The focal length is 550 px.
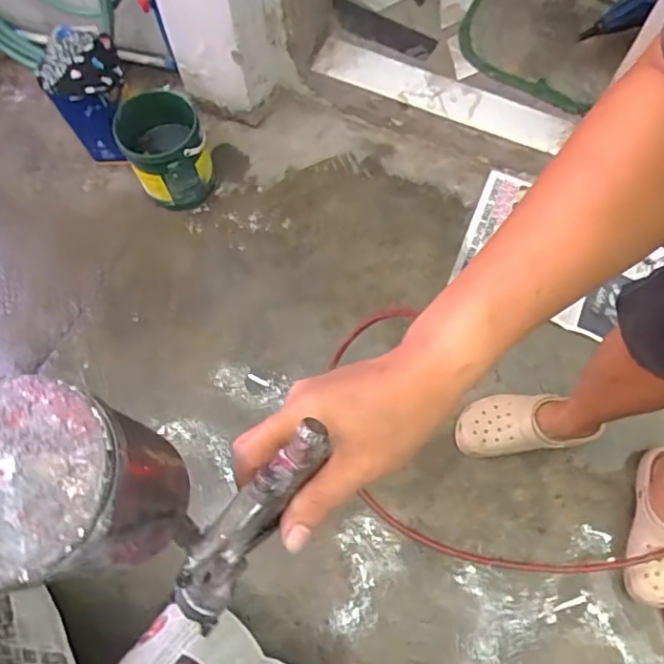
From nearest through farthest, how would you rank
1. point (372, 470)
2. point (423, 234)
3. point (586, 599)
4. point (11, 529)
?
point (11, 529)
point (372, 470)
point (586, 599)
point (423, 234)

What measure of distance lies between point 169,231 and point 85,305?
24.8 centimetres

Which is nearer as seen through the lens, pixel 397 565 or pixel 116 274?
pixel 397 565

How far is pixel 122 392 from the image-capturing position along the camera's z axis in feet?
3.635

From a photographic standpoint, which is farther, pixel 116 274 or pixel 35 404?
pixel 116 274

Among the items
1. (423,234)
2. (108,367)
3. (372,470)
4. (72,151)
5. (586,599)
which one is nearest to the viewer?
(372,470)

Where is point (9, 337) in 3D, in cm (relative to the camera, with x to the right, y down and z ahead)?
(-69.9, 1.1, 119.8)

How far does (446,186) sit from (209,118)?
2.016 ft

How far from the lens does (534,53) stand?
4.080 feet

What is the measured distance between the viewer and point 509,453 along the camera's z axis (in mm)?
1081

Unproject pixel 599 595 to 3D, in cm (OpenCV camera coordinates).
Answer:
(48.6, 47.9, 100.4)

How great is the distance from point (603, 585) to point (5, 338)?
129.7 cm

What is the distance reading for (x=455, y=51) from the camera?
1260mm

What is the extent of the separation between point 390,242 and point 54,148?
0.900m

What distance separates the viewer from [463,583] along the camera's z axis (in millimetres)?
1030

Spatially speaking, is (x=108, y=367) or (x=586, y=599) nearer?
(x=586, y=599)

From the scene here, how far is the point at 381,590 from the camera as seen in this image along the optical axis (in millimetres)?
1021

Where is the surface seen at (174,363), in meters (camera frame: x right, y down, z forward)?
(-0.327, 0.064, 1.146)

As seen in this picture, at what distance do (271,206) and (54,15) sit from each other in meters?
0.784

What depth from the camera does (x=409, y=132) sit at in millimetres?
1296

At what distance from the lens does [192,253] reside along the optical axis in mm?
1260

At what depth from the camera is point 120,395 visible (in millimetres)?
1103

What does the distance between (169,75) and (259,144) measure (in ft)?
1.095
